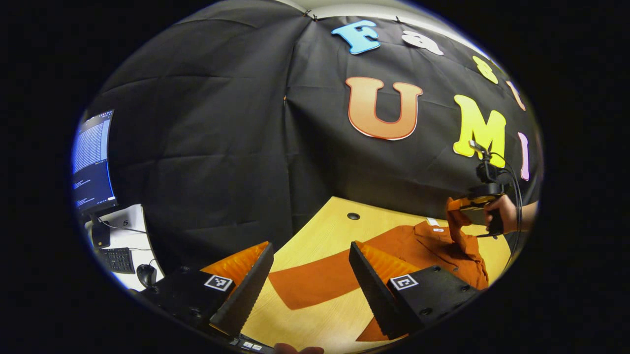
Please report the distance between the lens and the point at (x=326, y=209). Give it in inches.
The point at (x=326, y=209) sits about 10.3 inches away.
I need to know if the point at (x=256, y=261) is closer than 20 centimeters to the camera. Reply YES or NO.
YES
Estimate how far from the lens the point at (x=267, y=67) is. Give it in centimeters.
The depth is 21.4 centimeters.
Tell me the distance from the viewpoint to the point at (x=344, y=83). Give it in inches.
8.8 inches.
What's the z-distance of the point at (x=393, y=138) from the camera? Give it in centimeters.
Approximately 22.1 centimeters.
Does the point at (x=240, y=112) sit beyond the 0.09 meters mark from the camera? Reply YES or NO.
YES
